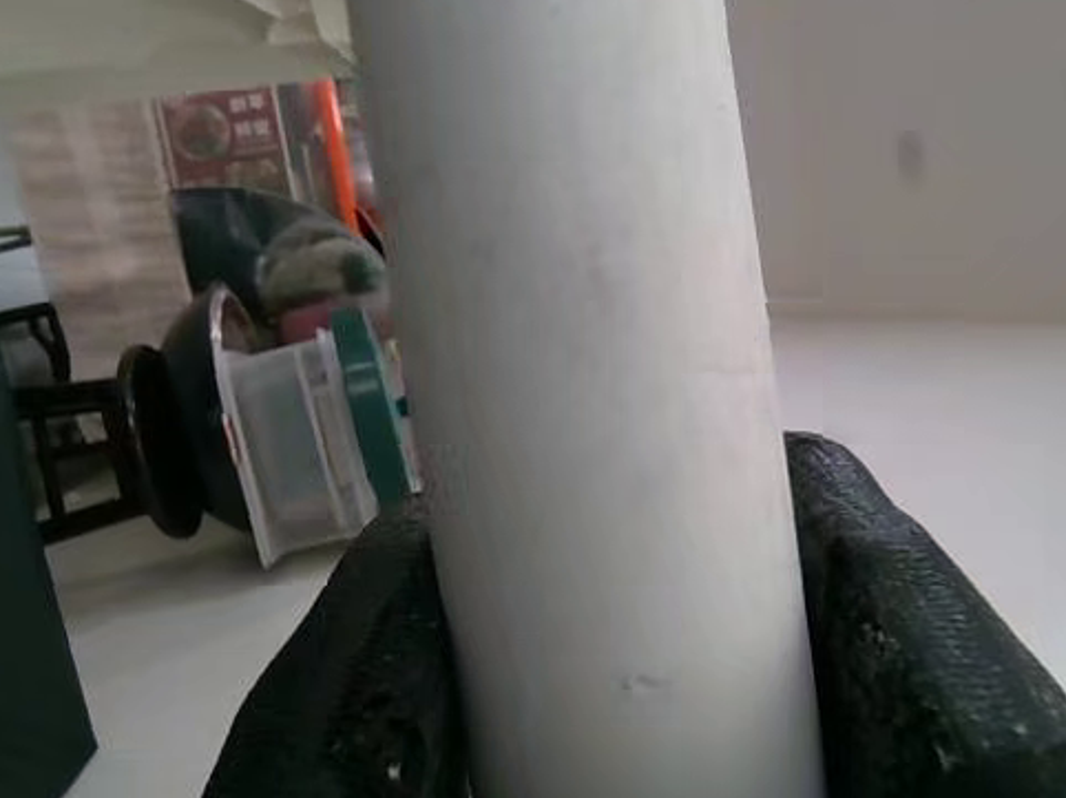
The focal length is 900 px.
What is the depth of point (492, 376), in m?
0.063
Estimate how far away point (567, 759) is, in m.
0.064
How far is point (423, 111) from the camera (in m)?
0.062
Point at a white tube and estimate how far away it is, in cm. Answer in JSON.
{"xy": [542, 16], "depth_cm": 5.9}
